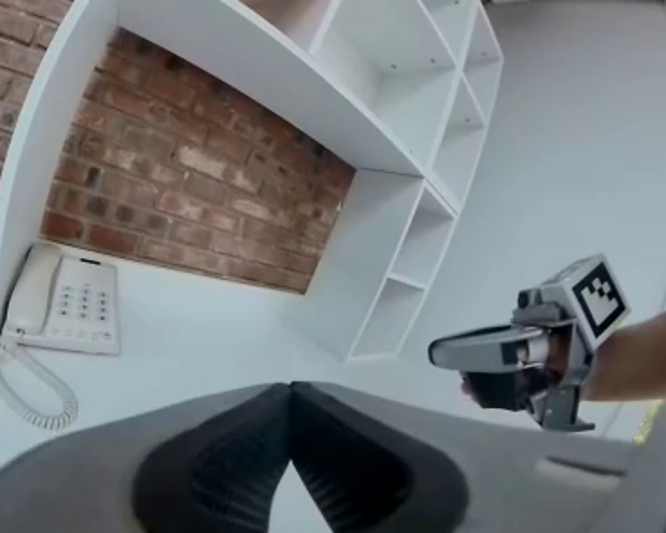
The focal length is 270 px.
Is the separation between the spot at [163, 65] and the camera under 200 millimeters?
no
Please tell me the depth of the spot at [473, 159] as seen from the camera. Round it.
83 centimeters
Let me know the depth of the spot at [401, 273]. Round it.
90 centimeters
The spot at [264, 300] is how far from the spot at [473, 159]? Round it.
79 centimeters
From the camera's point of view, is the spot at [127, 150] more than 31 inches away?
no
